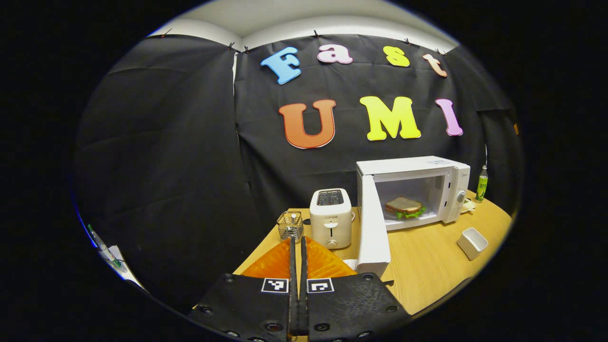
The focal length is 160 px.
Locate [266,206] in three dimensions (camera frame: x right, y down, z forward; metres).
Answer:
(-0.211, 0.218, 0.847)

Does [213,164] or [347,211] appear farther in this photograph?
[213,164]

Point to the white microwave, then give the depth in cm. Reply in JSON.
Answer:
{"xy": [413, 167], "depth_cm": 37.2}

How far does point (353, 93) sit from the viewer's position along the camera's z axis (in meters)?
0.685

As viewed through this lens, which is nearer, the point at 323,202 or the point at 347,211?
the point at 347,211

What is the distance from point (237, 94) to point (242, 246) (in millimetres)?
1027

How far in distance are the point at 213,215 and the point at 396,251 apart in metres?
0.772

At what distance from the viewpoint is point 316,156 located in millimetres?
761

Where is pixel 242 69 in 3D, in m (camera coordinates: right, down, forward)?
(-0.402, -0.794, 0.726)

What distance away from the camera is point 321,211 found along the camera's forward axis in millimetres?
387

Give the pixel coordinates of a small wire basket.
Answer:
(290, 225)

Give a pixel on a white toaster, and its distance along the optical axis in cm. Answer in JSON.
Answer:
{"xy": [330, 218], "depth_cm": 37.8}

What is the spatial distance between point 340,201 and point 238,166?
58.6 centimetres

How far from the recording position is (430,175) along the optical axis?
1.081 feet

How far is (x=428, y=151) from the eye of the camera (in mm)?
645

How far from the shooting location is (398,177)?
35.7 centimetres

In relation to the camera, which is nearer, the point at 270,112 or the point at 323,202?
the point at 323,202

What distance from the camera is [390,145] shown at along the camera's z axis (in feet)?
2.274

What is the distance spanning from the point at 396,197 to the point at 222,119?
93.1cm

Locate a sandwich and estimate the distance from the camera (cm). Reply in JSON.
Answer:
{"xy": [403, 206], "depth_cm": 43.4}

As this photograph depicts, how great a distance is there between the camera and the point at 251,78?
0.749 meters
